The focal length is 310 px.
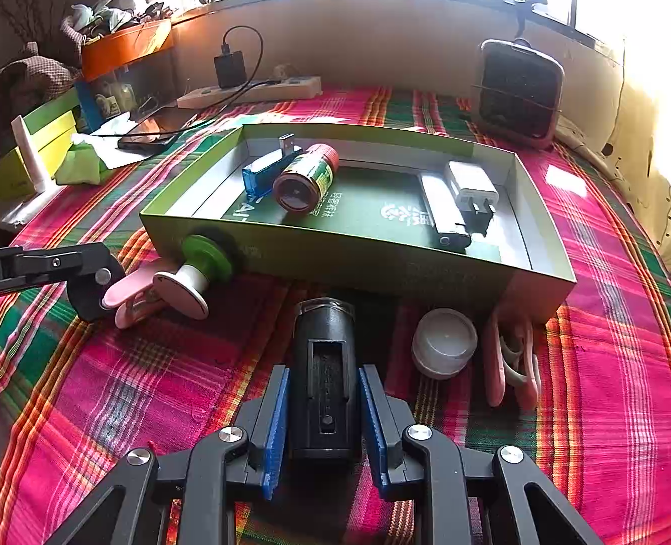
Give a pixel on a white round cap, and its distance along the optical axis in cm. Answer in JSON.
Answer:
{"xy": [444, 341], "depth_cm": 11.9}

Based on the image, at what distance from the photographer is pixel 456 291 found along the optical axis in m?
0.140

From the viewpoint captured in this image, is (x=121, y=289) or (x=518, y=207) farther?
(x=518, y=207)

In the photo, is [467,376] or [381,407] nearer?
[381,407]

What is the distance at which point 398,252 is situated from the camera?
5.25 inches

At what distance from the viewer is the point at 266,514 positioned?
8.6cm

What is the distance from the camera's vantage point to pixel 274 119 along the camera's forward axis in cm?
35.2

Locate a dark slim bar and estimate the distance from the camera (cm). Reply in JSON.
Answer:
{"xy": [442, 207], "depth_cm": 19.3}

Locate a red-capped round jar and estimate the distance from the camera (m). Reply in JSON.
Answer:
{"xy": [304, 179], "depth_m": 0.184}

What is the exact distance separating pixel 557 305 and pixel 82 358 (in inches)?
10.42

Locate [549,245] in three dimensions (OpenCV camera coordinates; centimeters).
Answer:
(12.6, -1.9, 15.0)

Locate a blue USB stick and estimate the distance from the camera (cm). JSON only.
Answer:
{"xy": [262, 169], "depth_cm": 20.9}

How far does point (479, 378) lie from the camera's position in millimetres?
125

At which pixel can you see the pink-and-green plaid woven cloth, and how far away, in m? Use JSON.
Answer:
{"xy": [132, 377], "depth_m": 0.124}

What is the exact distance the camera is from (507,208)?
0.701 ft

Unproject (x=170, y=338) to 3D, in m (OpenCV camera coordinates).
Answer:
(-0.085, 0.033, 0.141)

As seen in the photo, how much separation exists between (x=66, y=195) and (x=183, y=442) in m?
0.392

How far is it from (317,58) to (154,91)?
0.368 metres

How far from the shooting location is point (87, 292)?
140mm

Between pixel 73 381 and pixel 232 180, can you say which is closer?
pixel 73 381

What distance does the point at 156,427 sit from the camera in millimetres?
108

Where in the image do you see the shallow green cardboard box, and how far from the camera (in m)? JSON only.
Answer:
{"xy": [543, 261], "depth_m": 0.156}

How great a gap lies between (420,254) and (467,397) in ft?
0.219
